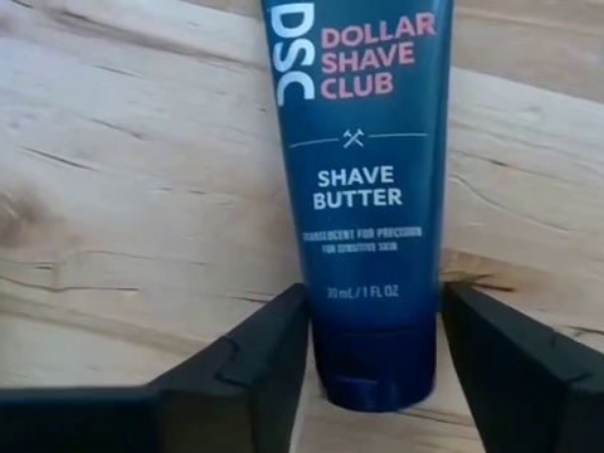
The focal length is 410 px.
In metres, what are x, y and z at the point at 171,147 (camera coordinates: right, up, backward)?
(-0.034, 0.021, -0.113)

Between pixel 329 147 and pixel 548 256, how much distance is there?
67 mm

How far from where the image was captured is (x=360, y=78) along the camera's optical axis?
86 millimetres

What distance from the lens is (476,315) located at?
0.081 meters

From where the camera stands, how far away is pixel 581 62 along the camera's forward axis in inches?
3.62

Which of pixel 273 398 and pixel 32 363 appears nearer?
pixel 273 398

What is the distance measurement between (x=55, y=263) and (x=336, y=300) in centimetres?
8.5

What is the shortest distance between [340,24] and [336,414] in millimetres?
107

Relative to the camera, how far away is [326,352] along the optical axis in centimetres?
9.9

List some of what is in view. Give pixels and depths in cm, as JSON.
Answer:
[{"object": "navy tube", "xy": [359, 189], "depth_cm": 8.9}, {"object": "counter", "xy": [86, 189], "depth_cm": 11.9}]

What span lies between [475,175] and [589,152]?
0.029 meters

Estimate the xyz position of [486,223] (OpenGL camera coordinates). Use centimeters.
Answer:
(4.9, 0.1, -10.4)

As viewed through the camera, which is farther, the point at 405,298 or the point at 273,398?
the point at 405,298

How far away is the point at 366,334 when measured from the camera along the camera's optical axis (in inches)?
3.70

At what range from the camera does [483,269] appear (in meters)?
0.107

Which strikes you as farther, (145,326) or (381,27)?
(145,326)

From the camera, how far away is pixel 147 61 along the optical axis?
0.109 meters

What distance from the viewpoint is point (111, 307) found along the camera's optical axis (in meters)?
0.126
